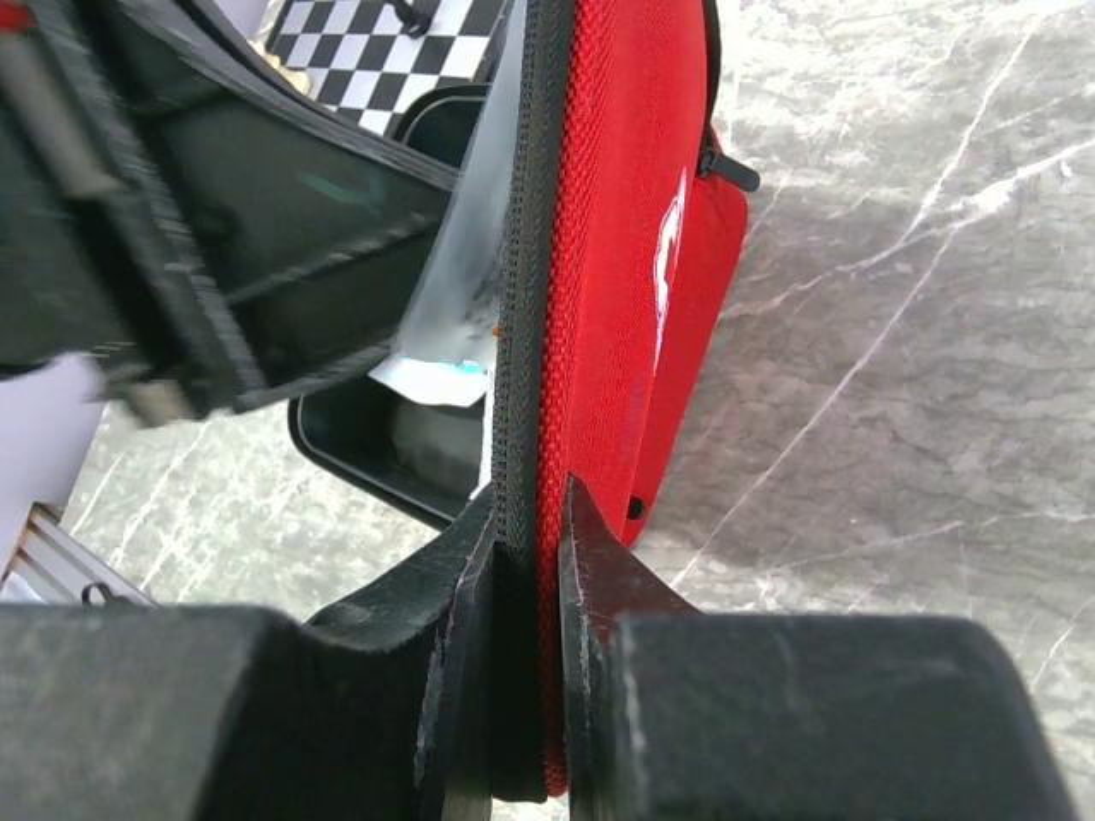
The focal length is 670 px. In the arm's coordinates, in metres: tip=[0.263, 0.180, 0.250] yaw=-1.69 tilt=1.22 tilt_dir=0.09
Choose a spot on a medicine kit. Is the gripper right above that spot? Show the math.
Medicine kit: at (625, 257)
Spot straight below the gripper: (782, 556)
Offset right in the image ≈ 0.027 m (as if seen from straight overhead; perspective puts the point's pixel left of the landing spot)
Offset up in the image ≈ 0.047 m
Image right, in the arm's axes = (cos(yaw), sin(yaw)) = (cos(-1.69), sin(-1.69)) = (-0.119, -0.993)
Image up, in the arm's axes = (-sin(yaw), cos(yaw)) = (0.993, -0.119)
Move = offset right * image right + offset up * image up = 0.027 * (-0.119, -0.993) + 0.047 * (0.993, -0.119) = (0.043, -0.032) m
Target = tip + move = (0.263, 0.180) + (0.043, -0.032) = (0.306, 0.148) m
Distance to move = sqrt(0.043^2 + (-0.032)^2) = 0.054 m
Lined up (within 0.02 m)? 0.054 >= 0.02, so no
